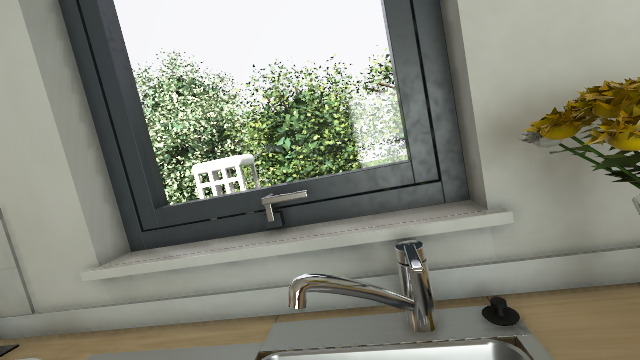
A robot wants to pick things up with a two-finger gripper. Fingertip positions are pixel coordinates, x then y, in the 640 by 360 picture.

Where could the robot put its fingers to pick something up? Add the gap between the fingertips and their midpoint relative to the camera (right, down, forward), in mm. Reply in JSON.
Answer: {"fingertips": [[476, 313], [525, 315]], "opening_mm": 66, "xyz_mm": [287, 214, 443]}

